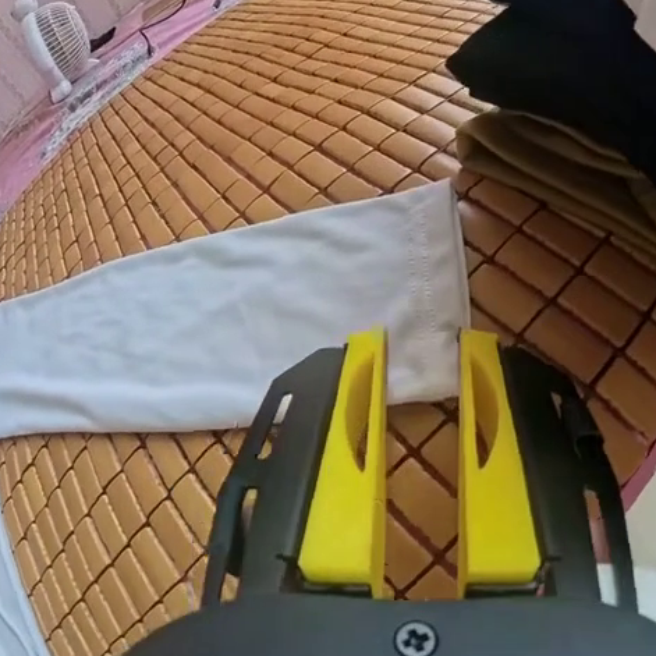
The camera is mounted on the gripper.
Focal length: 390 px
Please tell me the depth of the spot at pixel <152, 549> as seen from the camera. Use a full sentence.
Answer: The camera sees the spot at pixel <152, 549> at a depth of 19.4 centimetres.
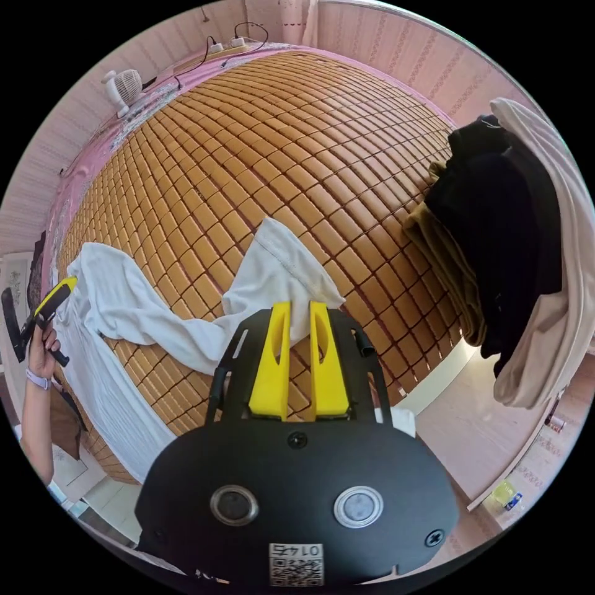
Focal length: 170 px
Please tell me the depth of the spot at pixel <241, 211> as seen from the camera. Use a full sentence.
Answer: The camera sees the spot at pixel <241, 211> at a depth of 17.3 centimetres.
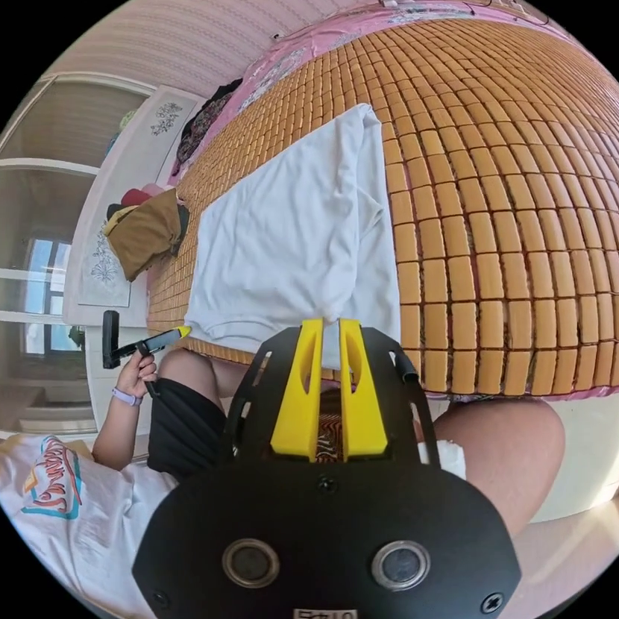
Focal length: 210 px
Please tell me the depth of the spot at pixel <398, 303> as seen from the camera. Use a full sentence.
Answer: The camera sees the spot at pixel <398, 303> at a depth of 16.4 centimetres.
